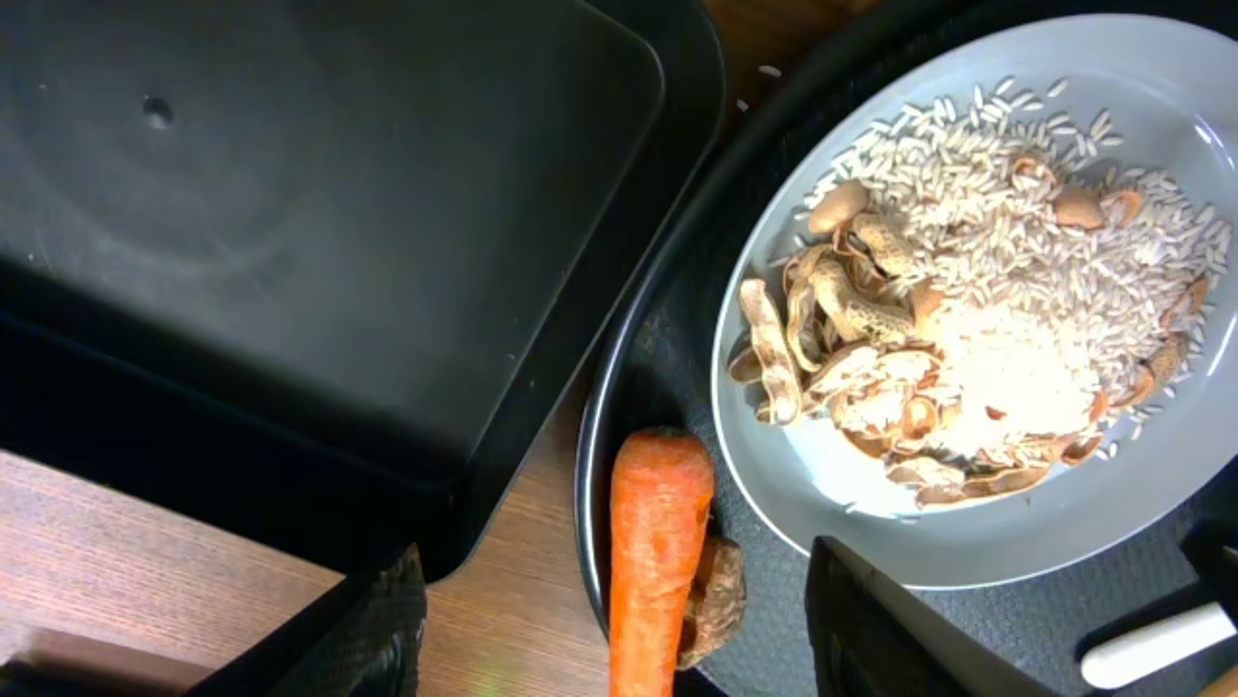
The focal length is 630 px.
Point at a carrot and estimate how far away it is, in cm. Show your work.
Position in the image: (664, 467)
Edge pixels: (612, 564), (698, 565)
Size in the image = sqrt((698 - 612)^2 + (565 - 564)^2) = 86 px
Actual size ≈ 2.7 cm
Distance = focal length * actual size / size in the image = 630 * 2.7 / 86 = 19.8 cm
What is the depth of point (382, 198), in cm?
18.9
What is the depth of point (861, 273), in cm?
18.8
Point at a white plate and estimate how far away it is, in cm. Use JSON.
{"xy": [1146, 66], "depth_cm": 16.9}
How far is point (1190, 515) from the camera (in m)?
0.243
